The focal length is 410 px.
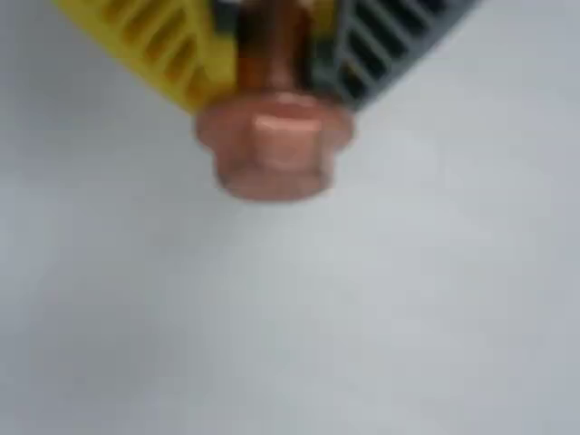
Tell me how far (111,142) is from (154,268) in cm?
7.4

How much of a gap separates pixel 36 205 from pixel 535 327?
234 millimetres

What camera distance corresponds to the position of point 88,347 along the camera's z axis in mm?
173

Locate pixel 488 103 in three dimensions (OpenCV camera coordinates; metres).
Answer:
(0.114, -0.060, 0.228)

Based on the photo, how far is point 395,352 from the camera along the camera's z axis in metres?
0.17

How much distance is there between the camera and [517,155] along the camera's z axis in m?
0.21

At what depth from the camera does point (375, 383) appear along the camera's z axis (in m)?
0.17

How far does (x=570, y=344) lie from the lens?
17.5 centimetres

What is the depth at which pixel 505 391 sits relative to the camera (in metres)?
0.17

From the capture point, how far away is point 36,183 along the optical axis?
203mm

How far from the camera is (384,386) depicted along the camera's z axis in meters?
0.17

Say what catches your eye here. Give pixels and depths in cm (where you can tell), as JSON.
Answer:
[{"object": "white sheet", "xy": [290, 344], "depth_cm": 17.4}, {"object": "copper bolt", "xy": [274, 149]}]

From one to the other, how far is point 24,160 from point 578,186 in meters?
0.28

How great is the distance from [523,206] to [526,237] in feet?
0.06

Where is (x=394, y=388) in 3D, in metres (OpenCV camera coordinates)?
(0.046, 0.071, 0.167)
